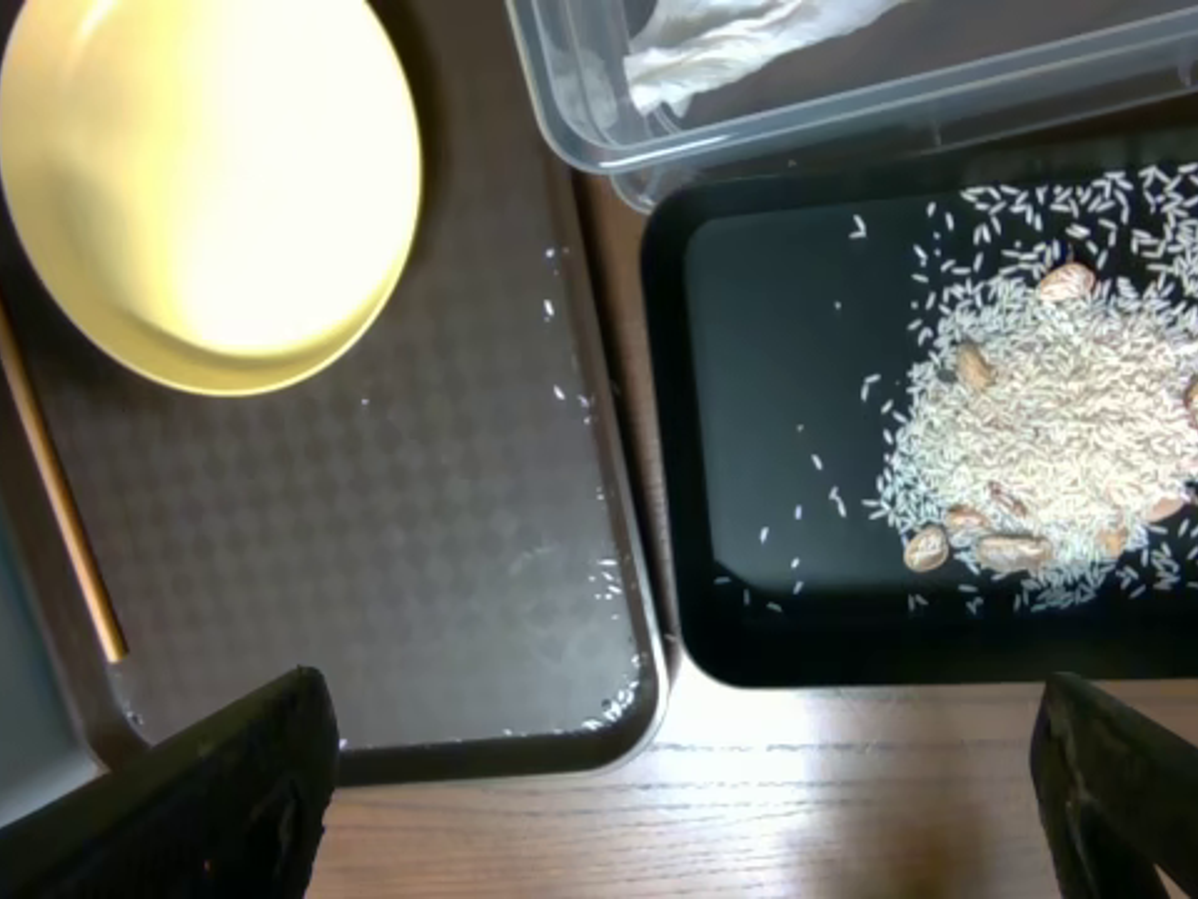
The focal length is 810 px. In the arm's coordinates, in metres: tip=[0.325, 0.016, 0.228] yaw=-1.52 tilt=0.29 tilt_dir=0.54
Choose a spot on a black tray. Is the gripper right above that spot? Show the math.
Black tray: pixel (762, 365)
Going straight down, the gripper lands at: (761, 431)
Offset right in the image ≈ -0.001 m
Offset up in the image ≈ 0.027 m
Image right, in the arm's axes = (cos(yaw), sin(yaw)) = (cos(-1.52), sin(-1.52)) = (0.051, -0.999)
Image up, in the arm's axes = (-sin(yaw), cos(yaw)) = (0.999, 0.051)
Move = offset right × image right + offset up × image up = -0.001 × (0.051, -0.999) + 0.027 × (0.999, 0.051) = (0.027, 0.002) m
Target = tip + move = (0.325, 0.016) + (0.027, 0.002) = (0.352, 0.018) m
Length of the move = √(0.027² + 0.002²) = 0.027 m
Lined up (within 0.02 m)? 0.027 ≥ 0.02, so no
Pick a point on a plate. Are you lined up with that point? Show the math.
Plate: pixel (208, 133)
Going straight down, the gripper lands at: (761, 431)
Offset right in the image ≈ -0.231 m
Offset up in the image ≈ 0.121 m
Image right, in the arm's axes = (cos(yaw), sin(yaw)) = (cos(-1.52), sin(-1.52)) = (0.051, -0.999)
Image up, in the arm's axes = (-sin(yaw), cos(yaw)) = (0.999, 0.051)
Move = offset right × image right + offset up × image up = -0.231 × (0.051, -0.999) + 0.121 × (0.999, 0.051) = (0.109, 0.237) m
Target = tip + move = (0.325, 0.016) + (0.109, 0.237) = (0.434, 0.253) m
Length of the move = √(0.109² + 0.237²) = 0.261 m
Lined up (within 0.02 m)? 0.261 ≥ 0.02, so no
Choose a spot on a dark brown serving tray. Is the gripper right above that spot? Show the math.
Dark brown serving tray: pixel (368, 525)
Going straight down, the gripper lands at: (761, 431)
Offset right in the image ≈ -0.175 m
Offset up in the image ≈ -0.047 m
Image right, in the arm's axes = (cos(yaw), sin(yaw)) = (cos(-1.52), sin(-1.52)) = (0.051, -0.999)
Image up, in the arm's axes = (-sin(yaw), cos(yaw)) = (0.999, 0.051)
Move = offset right × image right + offset up × image up = -0.175 × (0.051, -0.999) + (-0.047) × (0.999, 0.051) = (-0.056, 0.172) m
Target = tip + move = (0.325, 0.016) + (-0.056, 0.172) = (0.269, 0.188) m
Length of the move = √((-0.056)² + 0.172²) = 0.181 m
Lined up (within 0.02 m)? 0.181 ≥ 0.02, so no
